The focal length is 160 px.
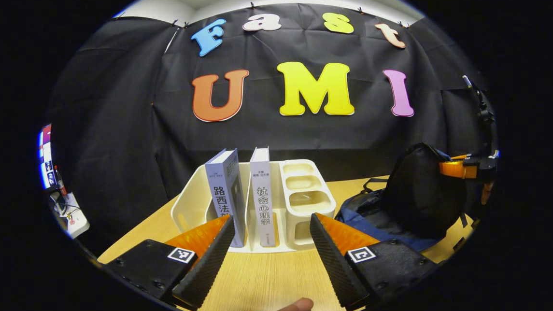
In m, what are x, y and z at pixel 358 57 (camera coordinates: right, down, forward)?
(0.416, -0.552, 0.531)

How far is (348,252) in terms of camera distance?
0.221 ft

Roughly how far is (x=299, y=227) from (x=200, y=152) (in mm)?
605

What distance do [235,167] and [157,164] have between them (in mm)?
662

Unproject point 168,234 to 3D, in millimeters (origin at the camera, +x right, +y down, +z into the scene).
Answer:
(-281, 238, 276)

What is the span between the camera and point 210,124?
0.652 m

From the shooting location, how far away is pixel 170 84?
60.3 centimetres

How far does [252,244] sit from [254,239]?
2.2cm

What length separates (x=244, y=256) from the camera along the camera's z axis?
25.4 centimetres

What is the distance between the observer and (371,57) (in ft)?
1.697

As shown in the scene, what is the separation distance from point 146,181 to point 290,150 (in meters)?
0.787

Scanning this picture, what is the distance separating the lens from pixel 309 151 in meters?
0.645

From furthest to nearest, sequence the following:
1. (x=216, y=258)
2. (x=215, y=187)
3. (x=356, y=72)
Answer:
(x=356, y=72) > (x=215, y=187) > (x=216, y=258)

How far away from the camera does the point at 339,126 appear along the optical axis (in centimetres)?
62.4

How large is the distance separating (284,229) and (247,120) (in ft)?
1.689

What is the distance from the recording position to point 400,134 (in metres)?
0.581

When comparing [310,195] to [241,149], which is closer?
[310,195]

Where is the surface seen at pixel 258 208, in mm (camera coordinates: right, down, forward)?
(-33, 110, 262)

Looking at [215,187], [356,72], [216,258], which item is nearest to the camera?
[216,258]

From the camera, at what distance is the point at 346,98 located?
597 mm

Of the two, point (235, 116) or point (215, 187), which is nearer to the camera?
point (215, 187)

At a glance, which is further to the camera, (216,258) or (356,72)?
(356,72)

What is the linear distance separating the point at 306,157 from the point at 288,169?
0.850 feet
